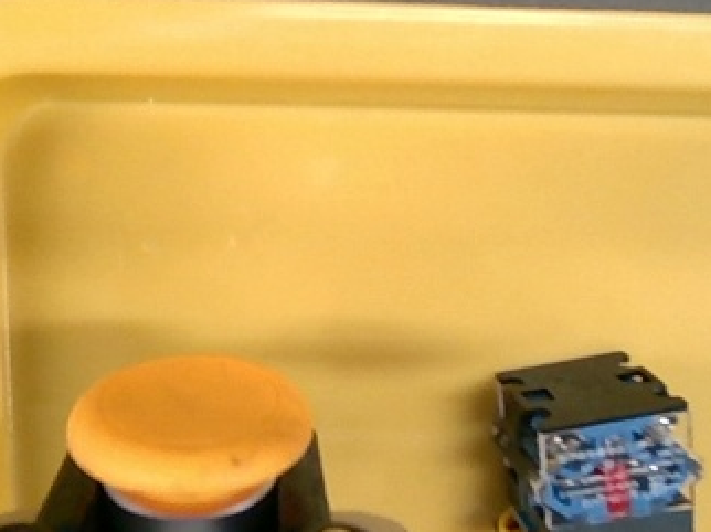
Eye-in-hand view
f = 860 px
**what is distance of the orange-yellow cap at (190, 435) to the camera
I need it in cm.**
approx. 13.2 cm

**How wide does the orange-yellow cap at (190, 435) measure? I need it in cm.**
approx. 3.9 cm

